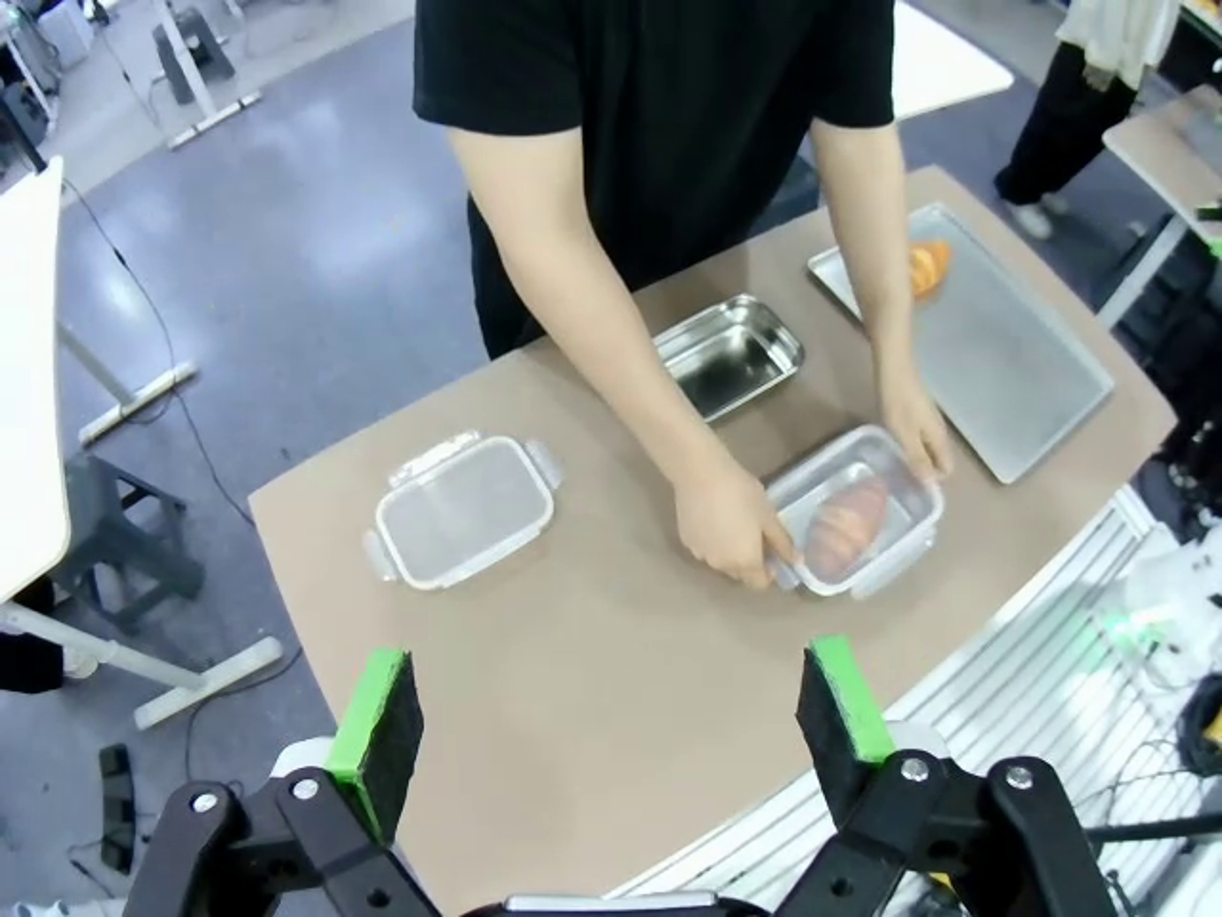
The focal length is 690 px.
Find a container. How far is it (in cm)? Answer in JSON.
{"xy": [468, 501], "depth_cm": 77.2}
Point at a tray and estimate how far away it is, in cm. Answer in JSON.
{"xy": [732, 352], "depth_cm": 86.5}
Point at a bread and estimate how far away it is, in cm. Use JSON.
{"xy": [846, 524], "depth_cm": 73.6}
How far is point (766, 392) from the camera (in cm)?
79.3
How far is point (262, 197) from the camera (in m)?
2.310
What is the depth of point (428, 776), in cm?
64.4
